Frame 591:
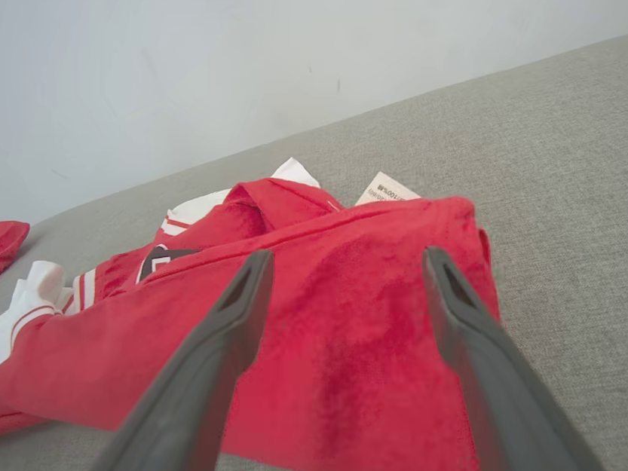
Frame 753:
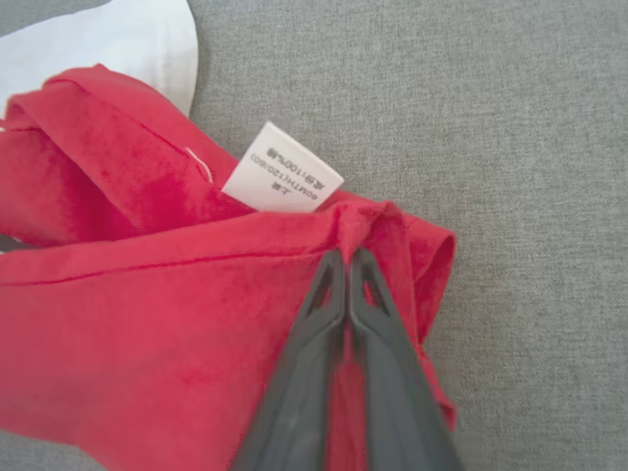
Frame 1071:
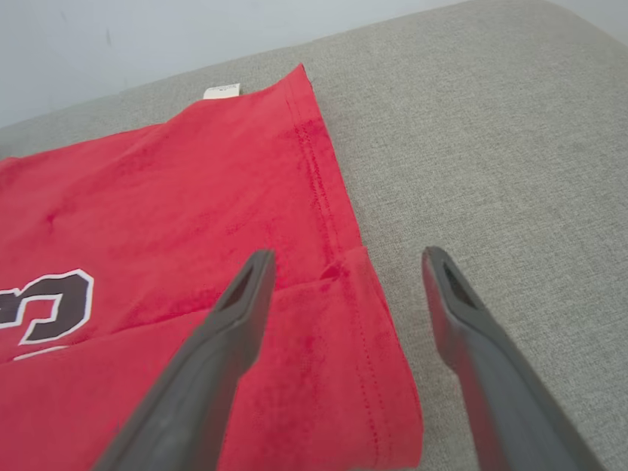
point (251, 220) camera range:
21.8 cm.
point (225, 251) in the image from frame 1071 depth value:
20.8 cm.
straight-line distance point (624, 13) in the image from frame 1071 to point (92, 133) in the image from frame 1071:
74.4 cm.
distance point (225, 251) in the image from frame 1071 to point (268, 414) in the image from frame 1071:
9.5 cm.
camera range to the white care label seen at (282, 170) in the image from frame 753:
10.8 cm.
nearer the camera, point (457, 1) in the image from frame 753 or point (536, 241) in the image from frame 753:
Point (536, 241) in the image from frame 753.
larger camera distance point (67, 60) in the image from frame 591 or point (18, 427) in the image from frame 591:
Point (67, 60) in the image from frame 591.
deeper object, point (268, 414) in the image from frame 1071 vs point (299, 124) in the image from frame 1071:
Point (299, 124) in the image from frame 1071.
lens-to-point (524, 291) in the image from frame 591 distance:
15.9 cm.
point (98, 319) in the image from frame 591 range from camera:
21.4 cm.
